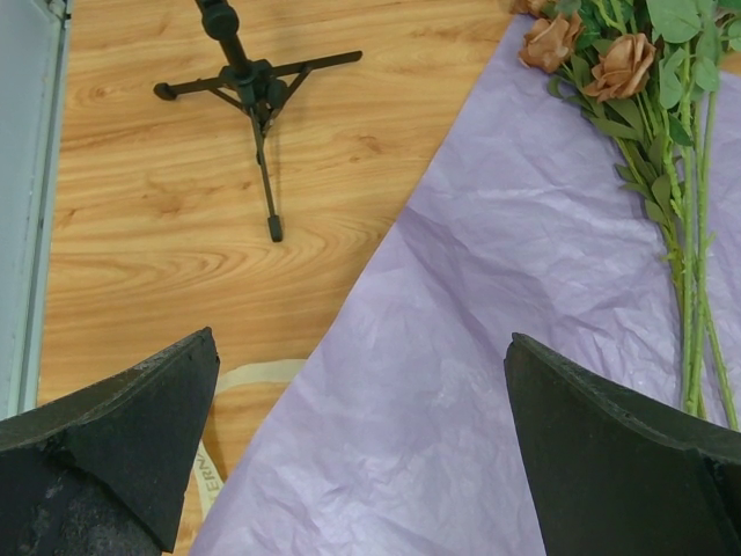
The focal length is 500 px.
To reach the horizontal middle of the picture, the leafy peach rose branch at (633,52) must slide left.
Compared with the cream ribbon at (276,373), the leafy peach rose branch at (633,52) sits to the right in the photo.
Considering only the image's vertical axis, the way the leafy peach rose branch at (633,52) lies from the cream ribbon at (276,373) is up.
